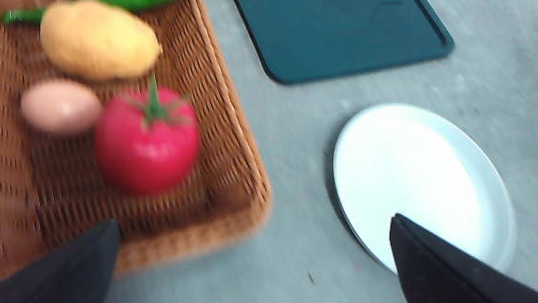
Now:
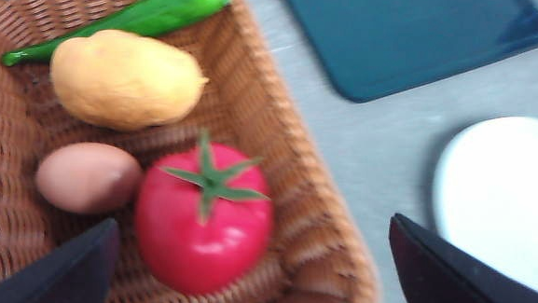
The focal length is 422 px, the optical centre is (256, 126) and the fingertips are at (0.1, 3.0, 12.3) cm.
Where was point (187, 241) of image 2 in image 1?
[133, 146]
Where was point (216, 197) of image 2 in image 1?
[157, 120]
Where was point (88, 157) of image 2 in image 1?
[63, 91]
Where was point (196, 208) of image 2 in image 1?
[141, 125]
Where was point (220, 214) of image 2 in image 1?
[159, 131]
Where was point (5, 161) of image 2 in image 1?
out of view
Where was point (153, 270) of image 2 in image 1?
[104, 171]
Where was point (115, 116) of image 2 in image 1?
[87, 64]
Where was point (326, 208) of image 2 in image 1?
[240, 144]
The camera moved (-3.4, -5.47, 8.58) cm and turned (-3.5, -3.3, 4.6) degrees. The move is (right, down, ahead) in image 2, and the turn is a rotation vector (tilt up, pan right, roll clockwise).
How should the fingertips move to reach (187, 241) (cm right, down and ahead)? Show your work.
Same point in image 1: (133, 146)
Lens distortion: small
Without the rotation = (133, 146) rotated by (3.5, 3.3, -4.6) degrees = (160, 129)
Disparity in y = 129 - 241 = -112 px
Pixels from centre = 129 - 126 = 3 px
Depth = (focal length × move down - pixels from centre × move ahead) / disparity = (422 × (-5.47) - 3 × 8.58) / (-112) = (-2308.34 - 25.74) / (-112) = -2334.08 / (-112) = 20.8 cm
Right of the camera = (x - centre x) × depth / focal length = (187 - 256) × 20.8 / 422 = -3.4 cm
Down from the camera = (y - centre y) × depth / focal length = (241 - 126) × 20.8 / 422 = 5.7 cm
Offset = (right, down, depth) - fingertips = (-3.4, 5.7, 20.8) - (0.1, 3.0, 12.3) = (-3.5, 2.7, 8.5) cm
Between the fingers? no
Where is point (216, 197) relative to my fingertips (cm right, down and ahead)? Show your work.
Same point in image 1: (157, 120)
Lens distortion: small
Without the rotation = (157, 120) rotated by (3.5, 3.3, -4.6) degrees = (181, 101)
Disparity in y = 101 - 197 = -96 px
Pixels from centre = 101 - 126 = -25 px
Depth = (focal length × move down - pixels from centre × move ahead) / disparity = (422 × (-5.47) - (-25) × 8.58) / (-96) = (-2308.34 - (-214.5)) / (-96) = -2093.84 / (-96) = 21.8 cm
Right of the camera = (x - centre x) × depth / focal length = (216 - 256) × 21.8 / 422 = -2.1 cm
Down from the camera = (y - centre y) × depth / focal length = (197 - 126) × 21.8 / 422 = 3.7 cm
Offset = (right, down, depth) - fingertips = (-2.1, 3.7, 21.8) - (0.1, 3.0, 12.3) = (-2.2, 0.7, 9.5) cm
Between the fingers? no
